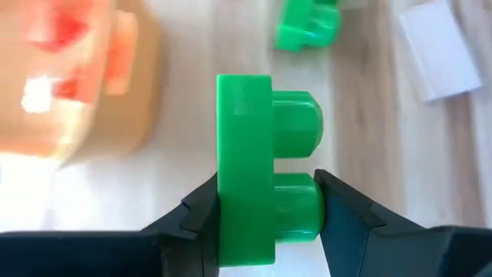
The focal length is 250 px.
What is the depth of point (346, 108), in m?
0.174
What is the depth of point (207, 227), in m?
0.067
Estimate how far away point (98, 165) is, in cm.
20.3
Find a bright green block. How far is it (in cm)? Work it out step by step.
Pixel: (310, 25)
Opposite edges: (278, 25), (340, 25)
Apparent span = 340 - 278 = 62 px
Physical span ≈ 4.1 cm
Depth = focal length · physical span / apparent span = 250 · 4.1 / 62 = 16.5 cm
